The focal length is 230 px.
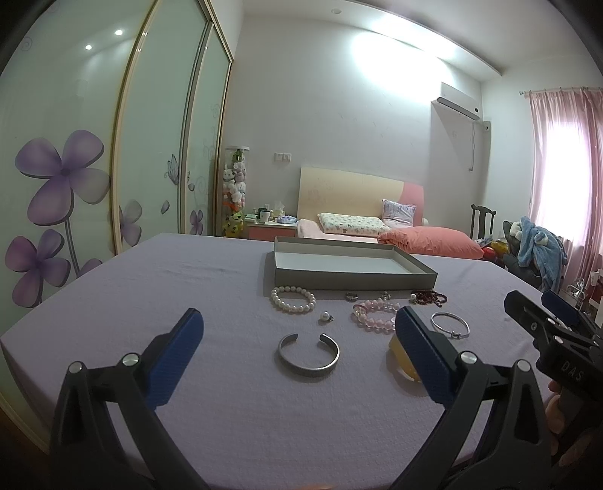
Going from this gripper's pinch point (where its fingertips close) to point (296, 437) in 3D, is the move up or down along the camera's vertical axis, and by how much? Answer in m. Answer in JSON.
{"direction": "down", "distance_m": 0.113}

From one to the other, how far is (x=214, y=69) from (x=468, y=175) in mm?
3300

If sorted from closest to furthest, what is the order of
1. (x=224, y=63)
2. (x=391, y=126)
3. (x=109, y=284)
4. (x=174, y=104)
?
1. (x=109, y=284)
2. (x=174, y=104)
3. (x=224, y=63)
4. (x=391, y=126)

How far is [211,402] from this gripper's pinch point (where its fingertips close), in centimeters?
12.7

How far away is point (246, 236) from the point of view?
86.81 inches

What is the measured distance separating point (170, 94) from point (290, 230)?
153.2 centimetres

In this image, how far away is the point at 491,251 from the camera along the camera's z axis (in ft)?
5.978

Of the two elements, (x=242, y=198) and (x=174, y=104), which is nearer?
(x=174, y=104)

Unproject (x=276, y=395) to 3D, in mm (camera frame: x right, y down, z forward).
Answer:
(-22, 133, 175)

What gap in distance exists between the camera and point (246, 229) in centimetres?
216.6

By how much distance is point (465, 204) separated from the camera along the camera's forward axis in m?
2.585

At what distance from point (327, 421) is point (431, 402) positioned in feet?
0.349

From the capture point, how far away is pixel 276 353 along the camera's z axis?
23.1 centimetres

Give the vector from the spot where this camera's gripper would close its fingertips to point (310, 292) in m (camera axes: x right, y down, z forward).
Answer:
(0.017, 0.041, 0.247)

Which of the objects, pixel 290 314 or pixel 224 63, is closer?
pixel 290 314

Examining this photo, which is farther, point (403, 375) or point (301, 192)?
point (301, 192)

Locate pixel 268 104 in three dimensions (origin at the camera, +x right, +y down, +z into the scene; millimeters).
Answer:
(-342, -1499, 2112)

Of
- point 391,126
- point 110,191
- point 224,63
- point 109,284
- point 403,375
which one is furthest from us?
point 391,126

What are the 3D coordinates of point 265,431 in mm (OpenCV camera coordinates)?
(-28, 144, 136)

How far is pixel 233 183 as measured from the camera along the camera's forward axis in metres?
2.119

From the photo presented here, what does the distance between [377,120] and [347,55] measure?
89.7cm

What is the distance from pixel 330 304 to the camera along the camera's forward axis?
0.346 m

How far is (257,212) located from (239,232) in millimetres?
308

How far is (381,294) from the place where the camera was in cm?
39.0

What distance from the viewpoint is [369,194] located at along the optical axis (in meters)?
2.395

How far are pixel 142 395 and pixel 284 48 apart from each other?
2964 mm

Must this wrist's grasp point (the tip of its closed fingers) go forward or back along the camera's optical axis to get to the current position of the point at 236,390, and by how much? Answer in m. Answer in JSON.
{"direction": "forward", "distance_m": 0.043}
